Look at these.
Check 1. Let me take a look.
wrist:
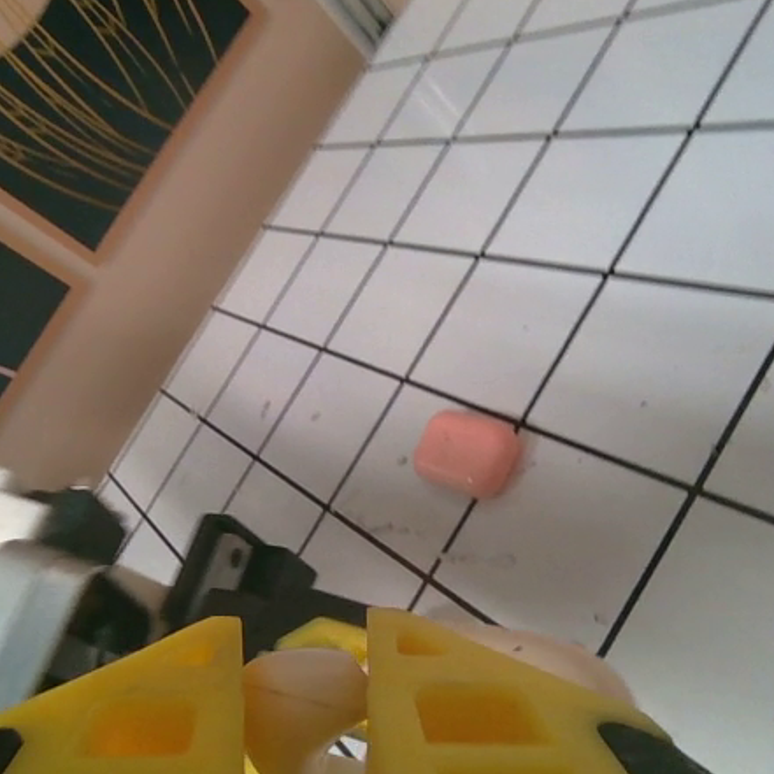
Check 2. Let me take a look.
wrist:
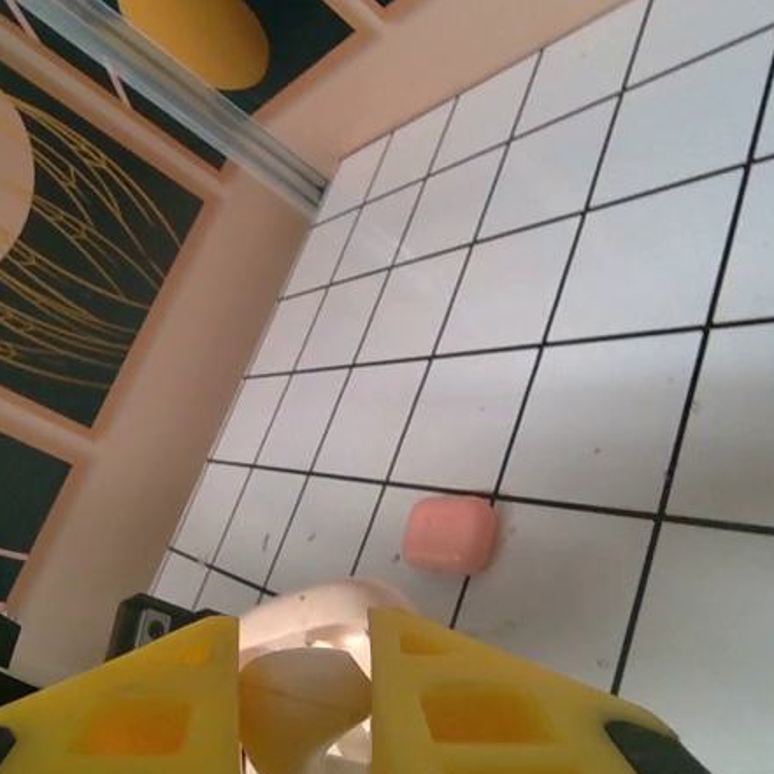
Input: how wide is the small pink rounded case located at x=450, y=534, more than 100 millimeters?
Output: No.
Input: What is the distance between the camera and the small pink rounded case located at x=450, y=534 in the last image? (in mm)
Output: 387 millimeters.
